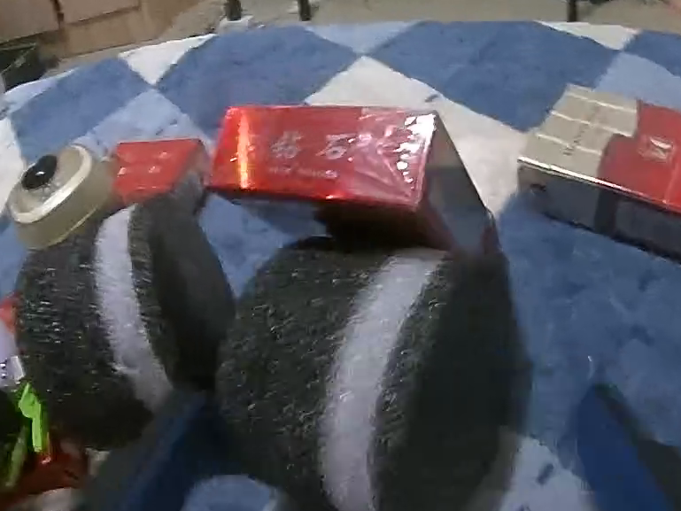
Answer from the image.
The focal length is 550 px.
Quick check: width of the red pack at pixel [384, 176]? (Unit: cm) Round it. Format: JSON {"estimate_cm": 3}
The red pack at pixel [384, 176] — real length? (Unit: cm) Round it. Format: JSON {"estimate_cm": 6}
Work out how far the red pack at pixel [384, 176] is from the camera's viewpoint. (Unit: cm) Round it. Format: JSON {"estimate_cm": 11}
